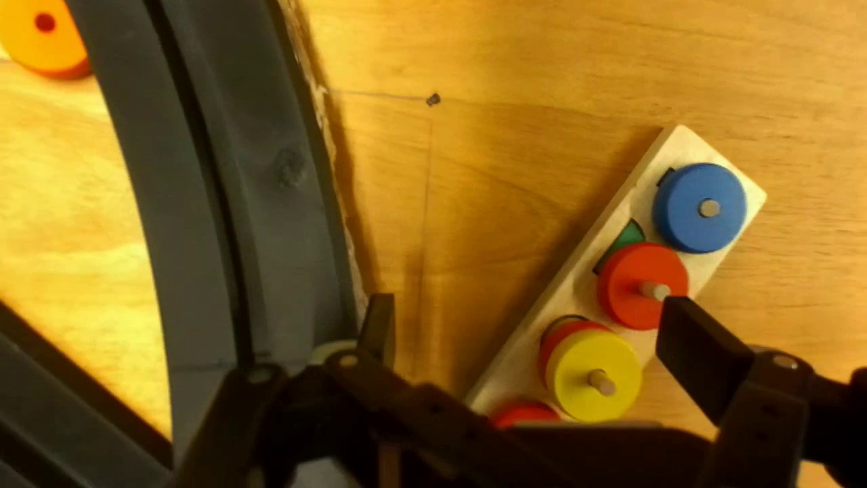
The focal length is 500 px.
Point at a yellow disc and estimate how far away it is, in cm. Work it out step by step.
Position in the image: (594, 350)
Edges: (555, 398), (635, 353)
Apparent size = √((635 − 555)² + (398 − 353)²) = 92 px
Actual size ≈ 3.6 cm
Depth = focal length × actual size / apparent size = 500 × 3.6 / 92 = 19.6 cm
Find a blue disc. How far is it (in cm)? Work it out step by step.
Position in the image: (700, 204)
Edges: (653, 208), (746, 208)
Apparent size = 746 − 653 = 93 px
Actual size ≈ 3.8 cm
Depth = focal length × actual size / apparent size = 500 × 3.8 / 93 = 20.4 cm
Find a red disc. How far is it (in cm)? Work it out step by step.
Position in the image: (645, 261)
Edges: (611, 317), (671, 250)
Apparent size = √((671 − 611)² + (317 − 250)²) = 90 px
Actual size ≈ 3.6 cm
Depth = focal length × actual size / apparent size = 500 × 3.6 / 90 = 20.0 cm
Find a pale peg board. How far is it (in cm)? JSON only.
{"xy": [506, 381], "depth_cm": 21.2}
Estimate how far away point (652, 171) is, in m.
0.208
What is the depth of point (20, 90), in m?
0.194
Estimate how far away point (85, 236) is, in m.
0.201
